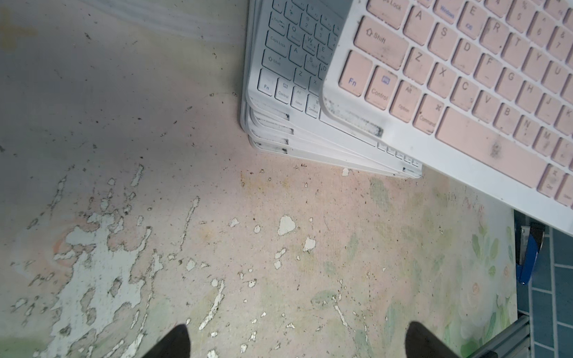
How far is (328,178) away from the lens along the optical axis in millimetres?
263

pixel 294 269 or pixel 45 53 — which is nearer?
pixel 45 53

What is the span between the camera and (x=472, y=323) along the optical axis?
40.3cm

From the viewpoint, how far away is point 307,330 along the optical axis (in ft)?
0.791

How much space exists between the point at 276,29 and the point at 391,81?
4.59 inches

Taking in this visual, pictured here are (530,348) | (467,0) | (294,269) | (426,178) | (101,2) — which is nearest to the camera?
(467,0)

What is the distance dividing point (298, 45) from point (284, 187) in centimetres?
12.5

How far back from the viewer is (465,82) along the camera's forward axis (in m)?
0.151

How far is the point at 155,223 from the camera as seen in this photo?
184 millimetres

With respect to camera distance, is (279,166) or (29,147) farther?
(279,166)

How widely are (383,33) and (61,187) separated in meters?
0.224

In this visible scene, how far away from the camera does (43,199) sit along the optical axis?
157 millimetres

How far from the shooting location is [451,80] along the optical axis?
15.0 centimetres

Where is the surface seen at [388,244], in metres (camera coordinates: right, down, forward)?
(0.138, 0.082, 0.304)

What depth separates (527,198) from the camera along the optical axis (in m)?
0.164

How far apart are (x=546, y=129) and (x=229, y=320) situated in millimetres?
288

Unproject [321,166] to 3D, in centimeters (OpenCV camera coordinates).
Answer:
(3.9, -1.2, 25.9)

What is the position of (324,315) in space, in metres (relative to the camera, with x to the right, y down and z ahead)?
(0.042, 0.141, 0.251)

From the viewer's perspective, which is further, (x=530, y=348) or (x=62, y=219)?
(x=530, y=348)

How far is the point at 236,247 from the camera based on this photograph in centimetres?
21.1

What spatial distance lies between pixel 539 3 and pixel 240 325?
0.321m

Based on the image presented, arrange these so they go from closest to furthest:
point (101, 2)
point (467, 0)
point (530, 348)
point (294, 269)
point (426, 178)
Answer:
point (467, 0) → point (101, 2) → point (294, 269) → point (426, 178) → point (530, 348)

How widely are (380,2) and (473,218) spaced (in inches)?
17.53
